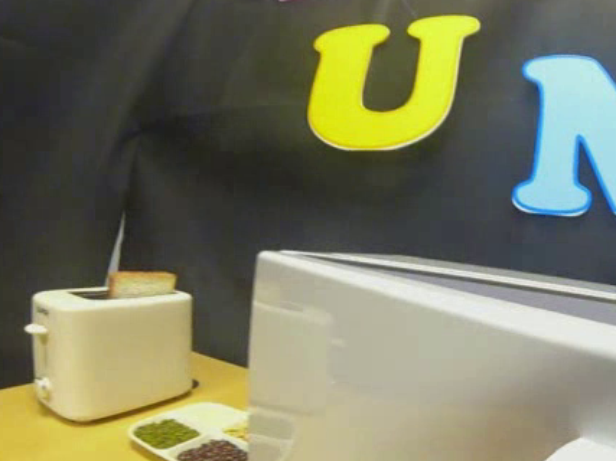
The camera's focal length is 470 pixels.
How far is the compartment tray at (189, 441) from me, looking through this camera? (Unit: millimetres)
450 millimetres.

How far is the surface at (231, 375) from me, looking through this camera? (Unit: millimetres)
756 millimetres.

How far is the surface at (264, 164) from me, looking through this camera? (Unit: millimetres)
877 millimetres.

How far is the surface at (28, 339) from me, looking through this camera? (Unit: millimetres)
863 millimetres.

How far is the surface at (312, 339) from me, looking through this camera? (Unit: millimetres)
261 millimetres.

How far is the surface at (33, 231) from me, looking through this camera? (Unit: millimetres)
882 millimetres.

